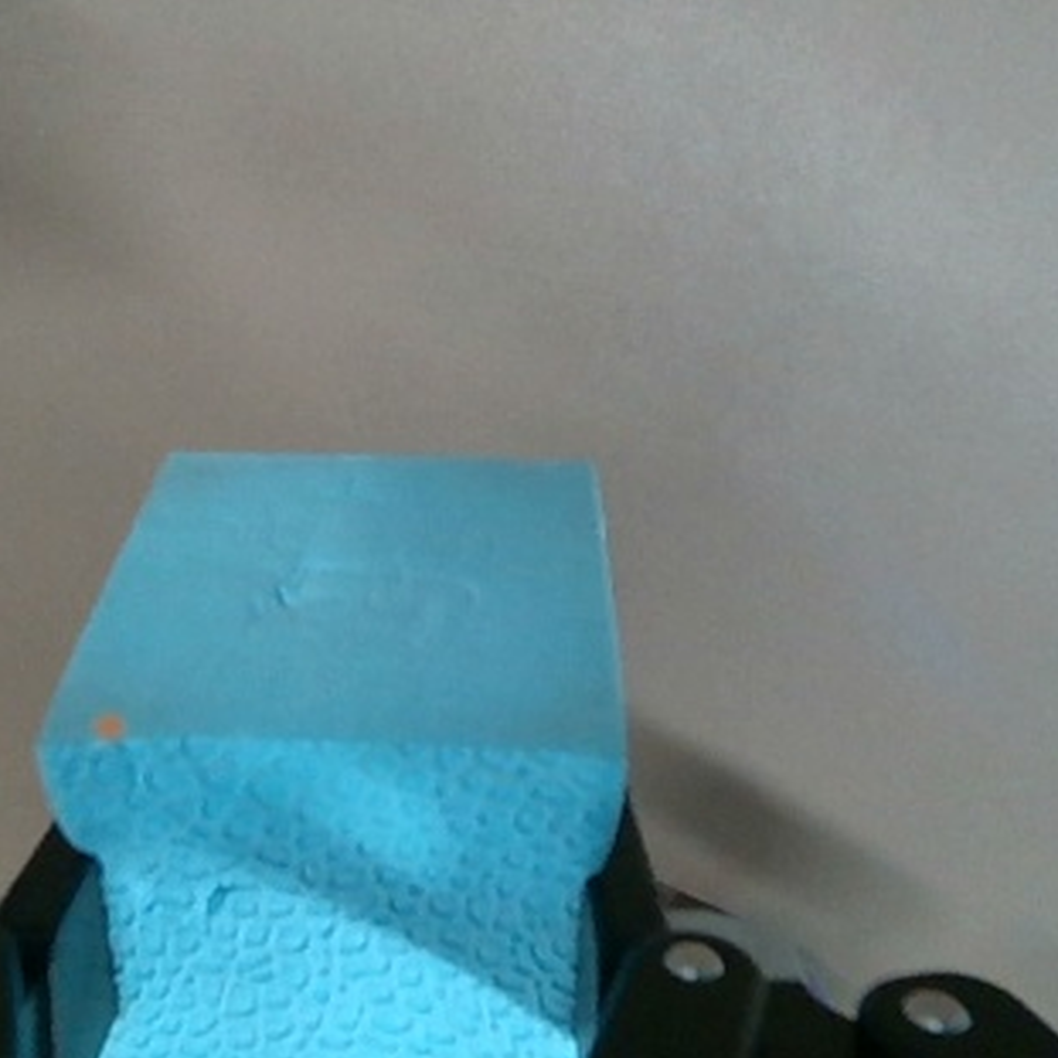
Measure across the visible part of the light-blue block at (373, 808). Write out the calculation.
Physical size: about 5.5 cm
Endpoints: (51, 802), (616, 813)
Size in pixels = sqrt((616 - 51)^2 + (813 - 802)^2) = 565 px
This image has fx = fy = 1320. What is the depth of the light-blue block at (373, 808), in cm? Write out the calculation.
Distance = focal length * physical size / size in pixels = 1320 * 5.5 / 565 = 12.8 cm
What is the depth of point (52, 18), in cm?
31.6
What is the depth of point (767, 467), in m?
0.398
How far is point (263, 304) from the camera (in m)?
0.352
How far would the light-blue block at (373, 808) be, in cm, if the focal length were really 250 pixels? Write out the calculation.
Distance = focal length * physical size / size in pixels = 250 * 5.5 / 565 = 2.4 cm
